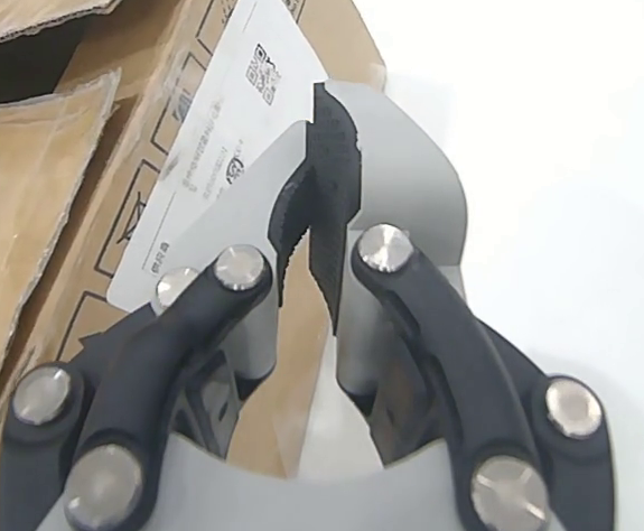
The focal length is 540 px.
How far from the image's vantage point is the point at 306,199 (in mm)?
113

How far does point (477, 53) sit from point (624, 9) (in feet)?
0.258

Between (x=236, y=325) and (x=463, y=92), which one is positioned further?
(x=463, y=92)

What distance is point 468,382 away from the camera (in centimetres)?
7.4

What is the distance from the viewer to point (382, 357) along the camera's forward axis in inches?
3.69

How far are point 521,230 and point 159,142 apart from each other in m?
0.160

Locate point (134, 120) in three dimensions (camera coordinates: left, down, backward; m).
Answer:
(0.054, -0.040, -0.145)

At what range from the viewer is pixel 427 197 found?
0.098 m

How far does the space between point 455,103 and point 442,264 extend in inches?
7.83

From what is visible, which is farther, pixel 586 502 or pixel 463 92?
pixel 463 92

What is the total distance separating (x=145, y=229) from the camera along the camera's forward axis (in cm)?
15.5

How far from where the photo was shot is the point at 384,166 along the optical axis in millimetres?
97

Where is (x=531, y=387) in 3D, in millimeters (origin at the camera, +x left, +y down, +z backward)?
(-29, 17, -80)

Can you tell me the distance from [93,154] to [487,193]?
0.174m

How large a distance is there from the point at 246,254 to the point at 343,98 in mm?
41

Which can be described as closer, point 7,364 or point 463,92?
point 7,364

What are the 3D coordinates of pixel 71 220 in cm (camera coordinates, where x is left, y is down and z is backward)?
(6.7, -1.2, -14.1)

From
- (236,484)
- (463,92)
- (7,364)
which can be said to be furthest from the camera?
(463,92)

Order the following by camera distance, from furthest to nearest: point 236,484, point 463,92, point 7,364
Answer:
point 463,92 → point 7,364 → point 236,484

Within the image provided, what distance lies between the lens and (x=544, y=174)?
0.242m

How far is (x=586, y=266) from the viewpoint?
222mm

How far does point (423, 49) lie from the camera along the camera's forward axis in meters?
0.293

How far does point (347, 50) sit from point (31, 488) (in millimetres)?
230
